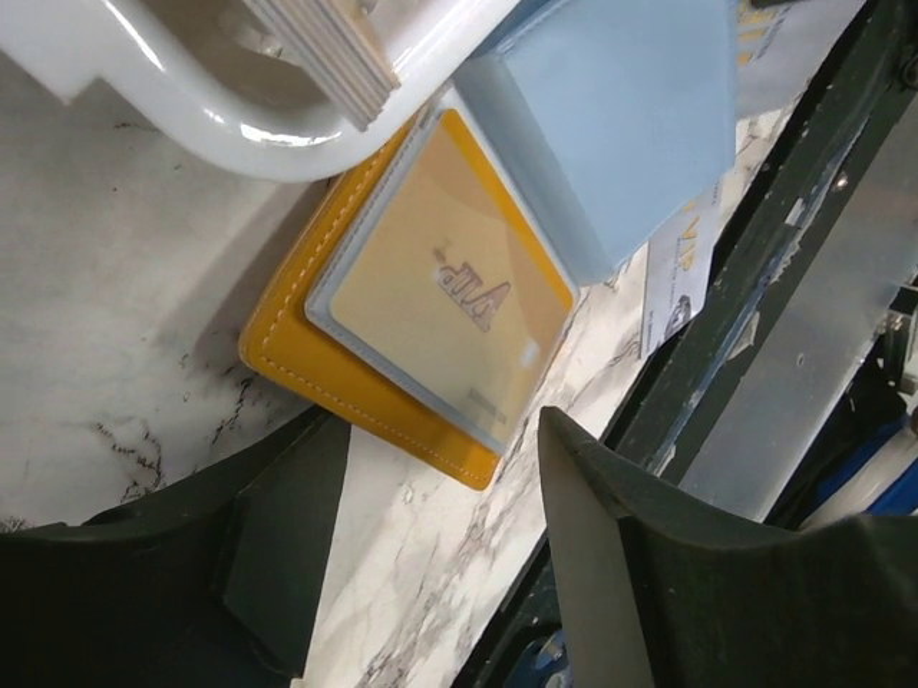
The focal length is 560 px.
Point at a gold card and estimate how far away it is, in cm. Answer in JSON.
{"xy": [441, 290], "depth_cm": 13.6}
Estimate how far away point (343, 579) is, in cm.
18.8
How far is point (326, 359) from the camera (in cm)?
12.1
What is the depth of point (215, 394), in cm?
12.6
